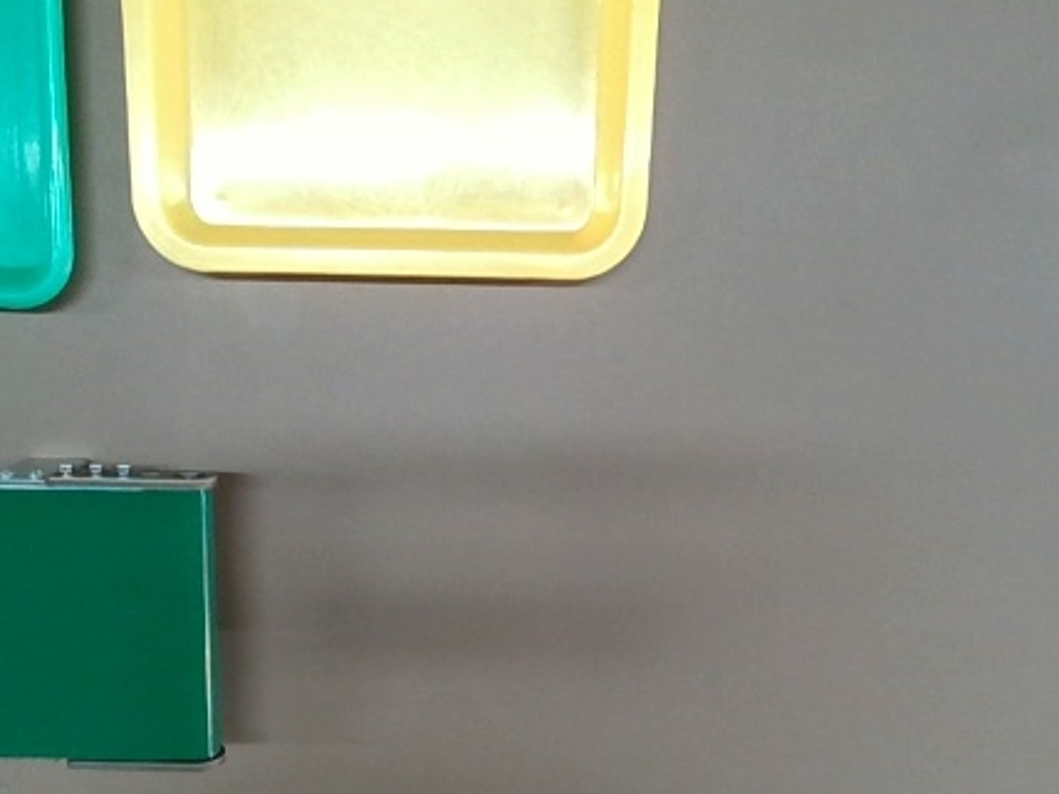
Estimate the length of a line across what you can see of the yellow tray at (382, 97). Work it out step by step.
Actual size ~ 26.5 cm
Edge pixels: (129, 98), (651, 98)
Size in the image = 651 - 129 = 522 px
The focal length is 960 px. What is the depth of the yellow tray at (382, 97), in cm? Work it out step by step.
Distance = focal length * actual size / size in the image = 960 * 26.5 / 522 = 48.7 cm
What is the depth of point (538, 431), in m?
0.546
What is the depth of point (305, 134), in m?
0.507
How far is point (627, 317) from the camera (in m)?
0.532
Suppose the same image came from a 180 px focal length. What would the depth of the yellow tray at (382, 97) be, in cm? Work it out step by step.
Distance = focal length * actual size / size in the image = 180 * 26.5 / 522 = 9.1 cm
